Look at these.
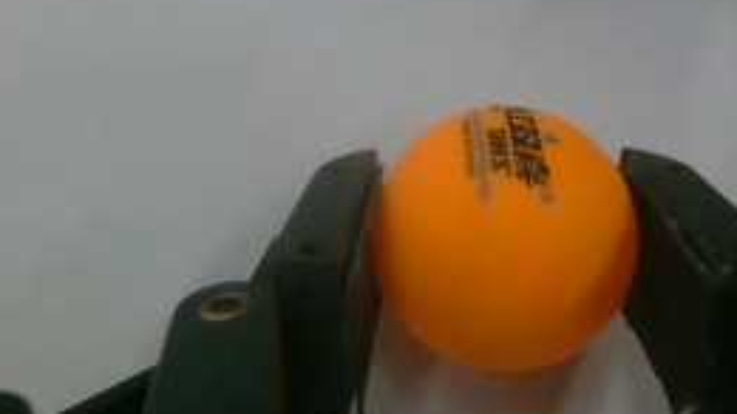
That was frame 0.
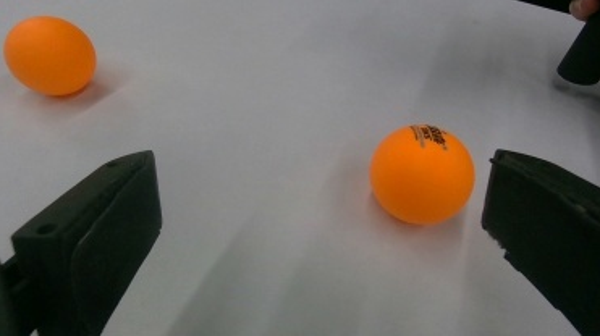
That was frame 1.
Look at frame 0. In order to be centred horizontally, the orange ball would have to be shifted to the left.
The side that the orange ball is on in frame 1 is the right.
